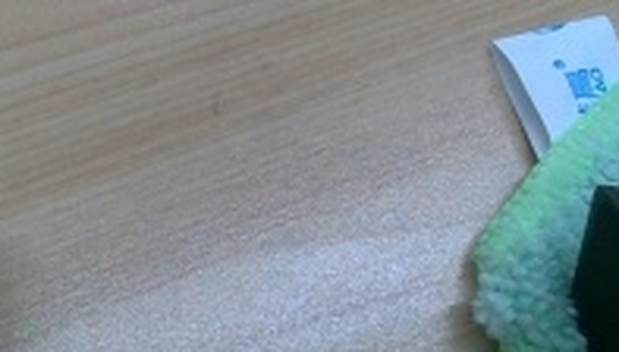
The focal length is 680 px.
Query: What's the depth to the small white label? Write "absent" for anything that's not in the picture.
Result: About 125mm.
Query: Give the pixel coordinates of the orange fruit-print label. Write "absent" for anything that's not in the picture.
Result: absent
